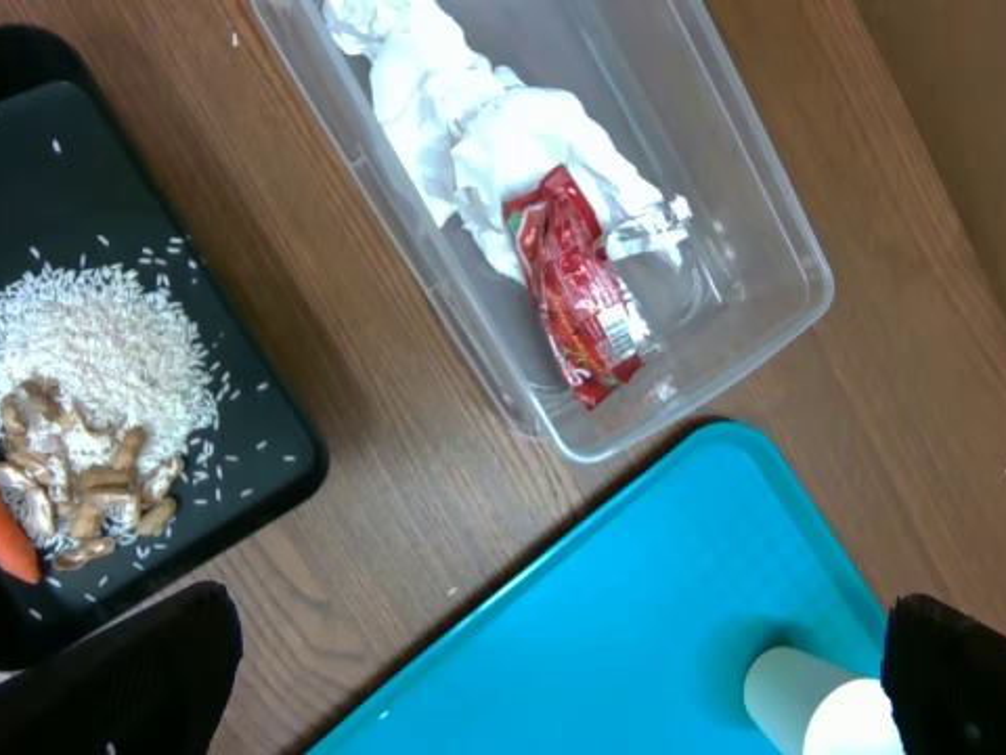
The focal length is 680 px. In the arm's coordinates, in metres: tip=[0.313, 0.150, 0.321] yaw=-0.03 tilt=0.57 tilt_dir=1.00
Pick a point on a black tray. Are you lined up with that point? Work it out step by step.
Black tray: at (70, 202)
Spot straight below the gripper: (389, 447)
Offset right in the image ~ -0.168 m
Offset up in the image ~ 0.132 m
Image right, in the arm's axes = (cos(yaw), sin(yaw)) = (cos(-0.03), sin(-0.03)) = (1.000, -0.030)
Image up, in the arm's axes = (-sin(yaw), cos(yaw)) = (0.030, 1.000)
Move = offset right * image right + offset up * image up = -0.168 * (1.000, -0.030) + 0.132 * (0.030, 1.000) = (-0.164, 0.137) m
New position = tip + move = (0.313, 0.150) + (-0.164, 0.137) = (0.149, 0.287) m
Distance to move = sqrt((-0.164)**2 + 0.137**2) = 0.214 m
Lined up (within 0.02 m)? 0.214 >= 0.02, so no
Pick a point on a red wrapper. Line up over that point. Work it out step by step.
Red wrapper: at (596, 328)
Spot straight below the gripper: (389, 447)
Offset right in the image ~ 0.112 m
Offset up in the image ~ 0.071 m
Image right, in the arm's axes = (cos(yaw), sin(yaw)) = (cos(-0.03), sin(-0.03)) = (1.000, -0.030)
Image up, in the arm's axes = (-sin(yaw), cos(yaw)) = (0.030, 1.000)
Move = offset right * image right + offset up * image up = 0.112 * (1.000, -0.030) + 0.071 * (0.030, 1.000) = (0.114, 0.068) m
New position = tip + move = (0.313, 0.150) + (0.114, 0.068) = (0.427, 0.218) m
Distance to move = sqrt(0.114**2 + 0.068**2) = 0.133 m
Lined up already (within 0.02 m)? 0.133 >= 0.02, so no
